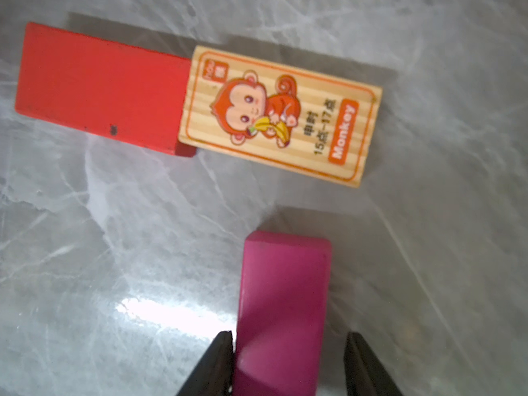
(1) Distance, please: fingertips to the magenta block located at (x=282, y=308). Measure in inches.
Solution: Around 0.9 in, I'd say.
